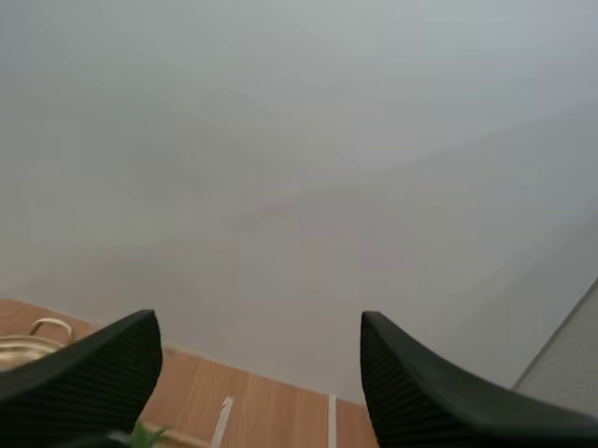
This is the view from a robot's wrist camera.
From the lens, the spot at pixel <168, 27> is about 390 millimeters away.
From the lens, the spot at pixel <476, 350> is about 541 millimeters away.
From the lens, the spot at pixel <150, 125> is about 439 millimeters away.
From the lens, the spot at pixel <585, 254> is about 465 millimeters away.
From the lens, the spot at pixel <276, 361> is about 580 millimeters away.
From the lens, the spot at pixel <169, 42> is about 397 millimeters away.
